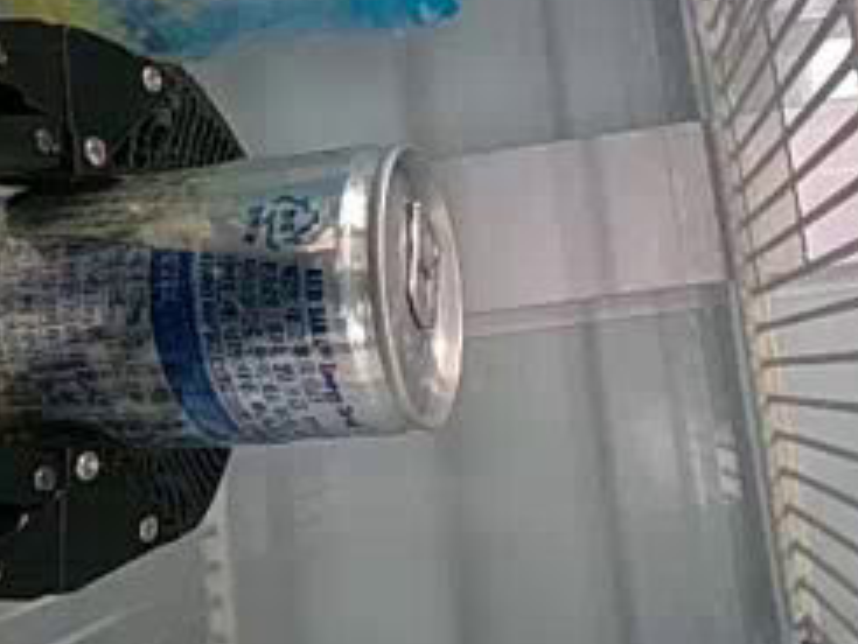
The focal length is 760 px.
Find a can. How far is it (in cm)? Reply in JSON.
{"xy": [211, 306], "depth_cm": 12.9}
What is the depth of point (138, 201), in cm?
13.8
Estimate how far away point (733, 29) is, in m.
0.343
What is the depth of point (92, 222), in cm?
13.7
